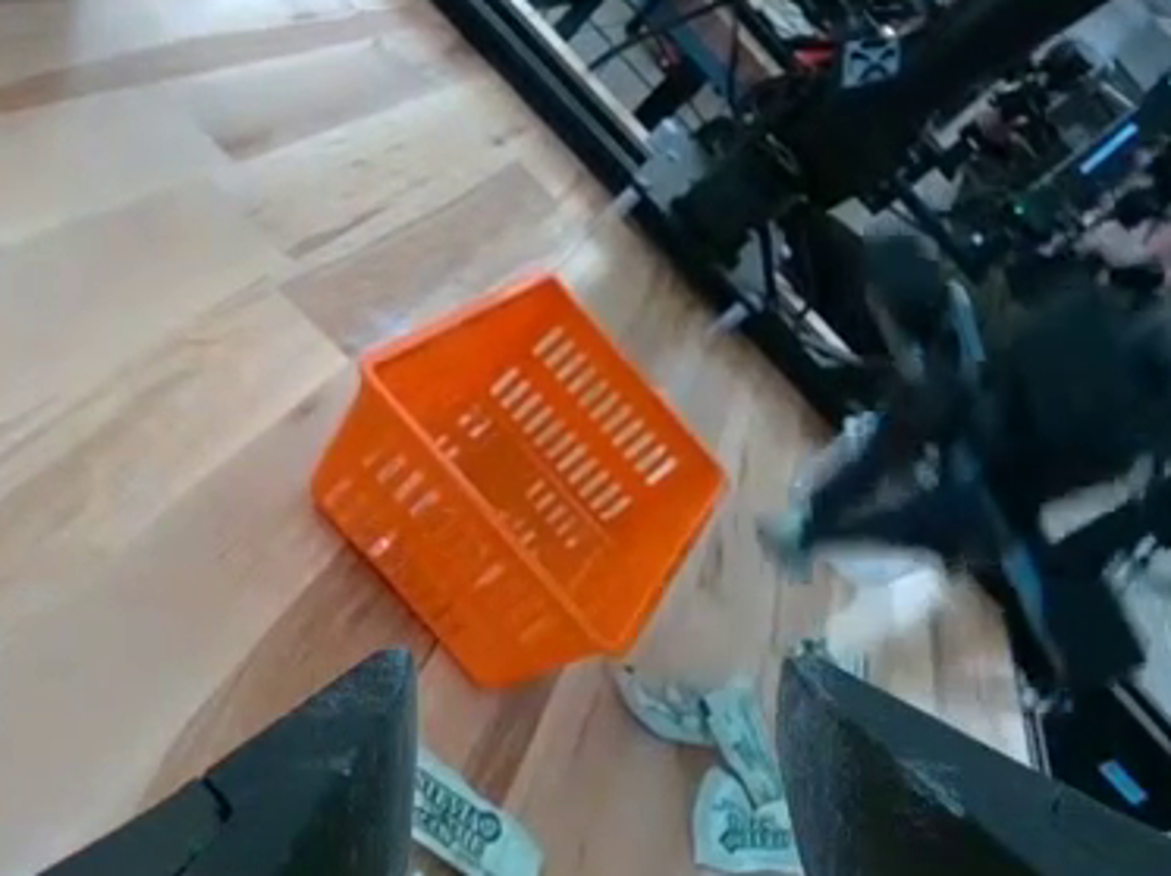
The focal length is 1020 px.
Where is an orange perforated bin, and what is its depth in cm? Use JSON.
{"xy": [519, 478], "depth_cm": 41.8}
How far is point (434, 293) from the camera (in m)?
0.46
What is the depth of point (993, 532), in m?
0.36
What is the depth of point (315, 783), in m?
0.08
